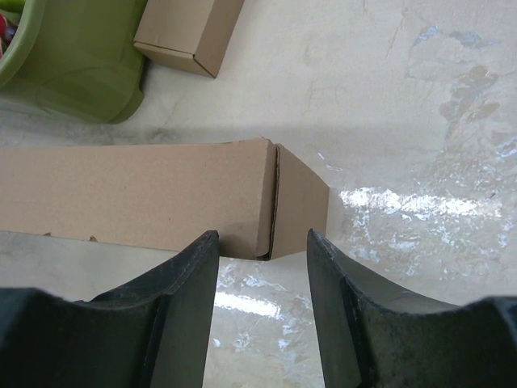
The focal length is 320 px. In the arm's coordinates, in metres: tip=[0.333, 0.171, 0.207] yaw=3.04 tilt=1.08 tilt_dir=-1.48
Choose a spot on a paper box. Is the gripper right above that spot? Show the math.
Paper box: pixel (140, 196)
Where the gripper would land: (265, 237)
Offset right in the image: about -0.070 m
Offset up in the image: about 0.023 m
Image right, in the arm's axes = (cos(yaw), sin(yaw)) = (cos(3.04), sin(3.04)) = (-0.995, 0.101)
Image up, in the arm's axes = (-sin(yaw), cos(yaw)) = (-0.101, -0.995)
Move = offset right * image right + offset up * image up = -0.070 * (-0.995, 0.101) + 0.023 * (-0.101, -0.995) = (0.067, -0.030) m
Goal = tip + move = (0.333, 0.171) + (0.067, -0.030) = (0.400, 0.141) m
Length of the move = sqrt(0.067^2 + (-0.030)^2) = 0.073 m
Lined up (within 0.02 m)? 0.073 >= 0.02, so no
